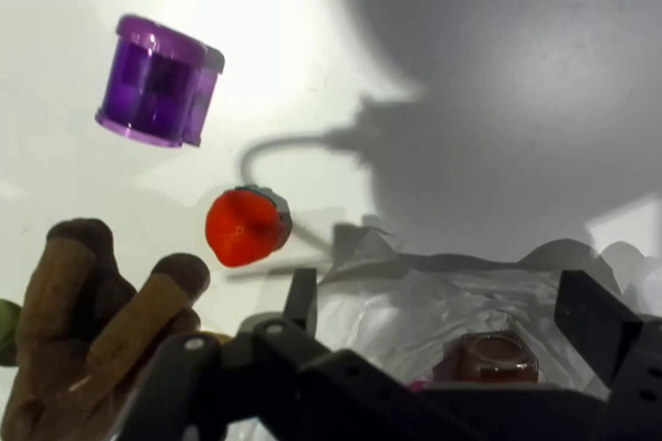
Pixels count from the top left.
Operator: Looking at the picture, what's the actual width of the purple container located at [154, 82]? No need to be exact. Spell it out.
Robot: Two inches.
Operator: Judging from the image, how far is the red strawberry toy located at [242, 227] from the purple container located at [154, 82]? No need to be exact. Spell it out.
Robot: Four inches.
